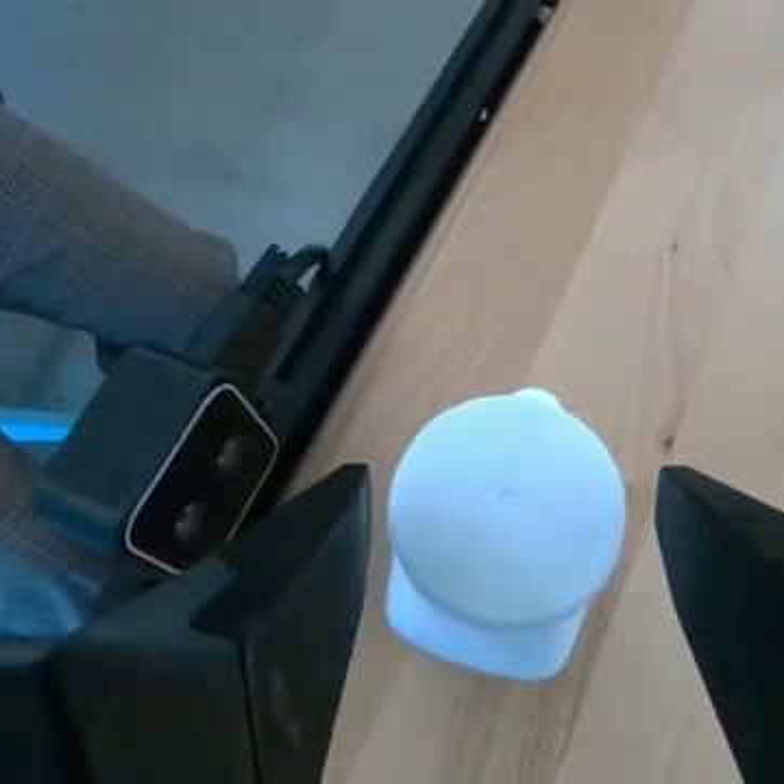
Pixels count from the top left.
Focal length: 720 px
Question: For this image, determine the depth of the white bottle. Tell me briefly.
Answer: The depth is 118 mm.

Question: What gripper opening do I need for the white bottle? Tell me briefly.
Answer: Roughly 39 mm.

